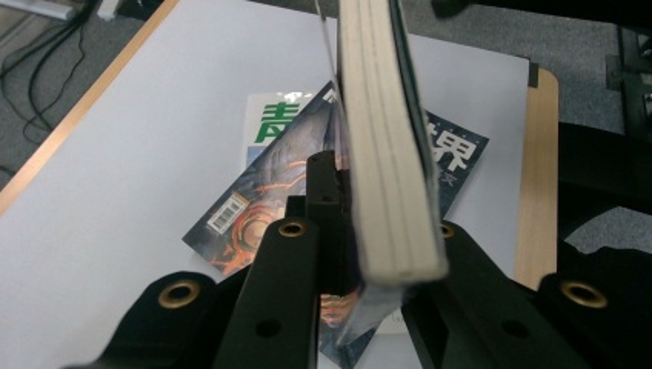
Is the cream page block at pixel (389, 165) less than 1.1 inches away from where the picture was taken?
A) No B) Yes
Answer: A)
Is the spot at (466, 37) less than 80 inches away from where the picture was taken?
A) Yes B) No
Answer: A)
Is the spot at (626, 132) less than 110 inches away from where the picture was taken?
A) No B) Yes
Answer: B)
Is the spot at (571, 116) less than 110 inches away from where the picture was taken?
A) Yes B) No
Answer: A)
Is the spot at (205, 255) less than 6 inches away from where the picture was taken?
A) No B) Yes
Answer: A)
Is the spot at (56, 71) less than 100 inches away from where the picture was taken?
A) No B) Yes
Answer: B)
